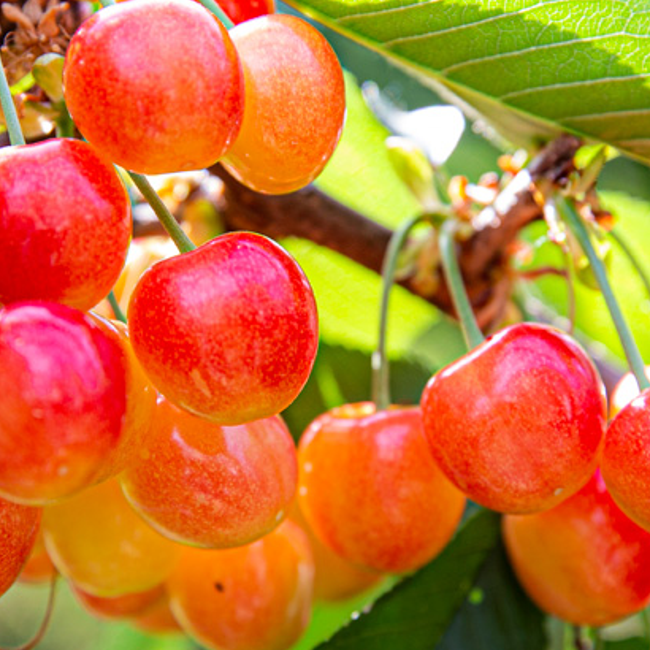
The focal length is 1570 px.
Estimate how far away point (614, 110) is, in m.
0.199
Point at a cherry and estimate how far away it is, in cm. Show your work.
Position in the image: (38, 403)
Edges: (10, 498), (67, 308)
Size in pixels = sqrt((67 - 10)**2 + (498 - 308)**2) = 198 px
Real size ~ 2.0 cm
Depth = focal length * real size / size in pixels = 1570 * 2.0 / 198 = 15.9 cm
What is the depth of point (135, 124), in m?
0.168
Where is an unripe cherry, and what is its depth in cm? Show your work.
Position in the image: (225, 327)
Edges: (130, 298), (314, 355)
Size in pixels = sqrt((314 - 130)**2 + (355 - 298)**2) = 193 px
Real size ~ 2.1 cm
Depth = focal length * real size / size in pixels = 1570 * 2.1 / 193 = 17.1 cm
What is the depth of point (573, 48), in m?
0.192
